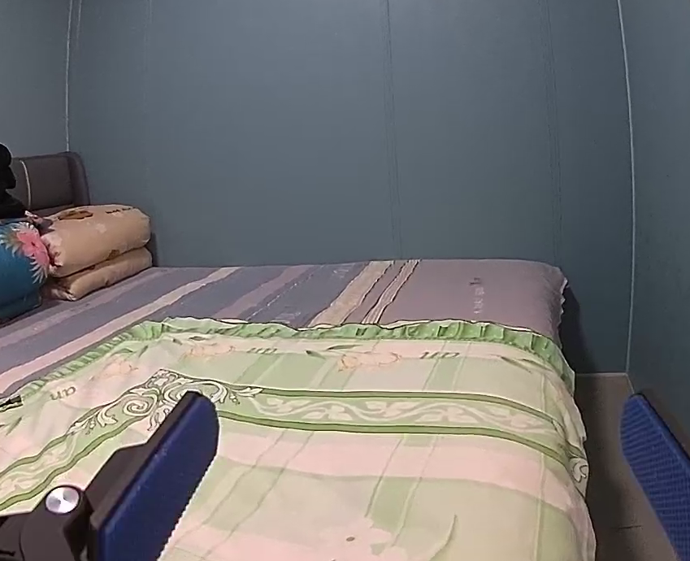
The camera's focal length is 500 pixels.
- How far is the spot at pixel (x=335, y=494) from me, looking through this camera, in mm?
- Roughly 514 mm
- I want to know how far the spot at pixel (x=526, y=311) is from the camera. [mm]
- Roughly 1141 mm
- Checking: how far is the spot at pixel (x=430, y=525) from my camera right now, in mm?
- Roughly 426 mm
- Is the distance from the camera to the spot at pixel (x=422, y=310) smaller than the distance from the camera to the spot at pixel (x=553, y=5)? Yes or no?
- Yes
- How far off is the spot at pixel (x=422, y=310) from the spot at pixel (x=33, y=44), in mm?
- Roughly 2471 mm
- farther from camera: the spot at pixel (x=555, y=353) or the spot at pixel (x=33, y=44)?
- The spot at pixel (x=33, y=44)
